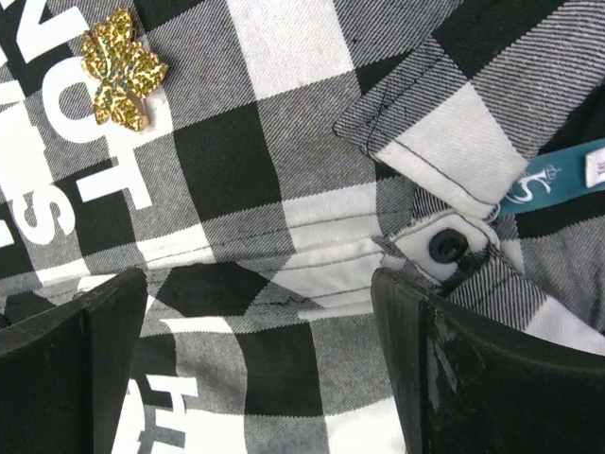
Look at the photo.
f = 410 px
Is the fabric @ (20, 200) at a smaller or larger distance from the camera than the teal neck label @ (574, 172)? Say closer or farther. -> farther
which direction in depth does the fabric @ (20, 200) travel to get to the black button @ (448, 245): farther from the camera or closer to it? -> closer
Looking at the frame, which way is the gold brooch @ (129, 70) from the fabric @ (20, 200), up or down? -> up
Relative to the photo, should the teal neck label @ (574, 172) be pushed down or up so it arrives at the black button @ (448, 245)? -> down
in the image, relative to the teal neck label @ (574, 172), is the gold brooch @ (129, 70) left or right? -> left
right or left: the black button @ (448, 245) position relative to gripper in the photo? -> right
Taking the teal neck label @ (574, 172) as reference, does the fabric @ (20, 200) lie to the right or left of it in the picture? -> left
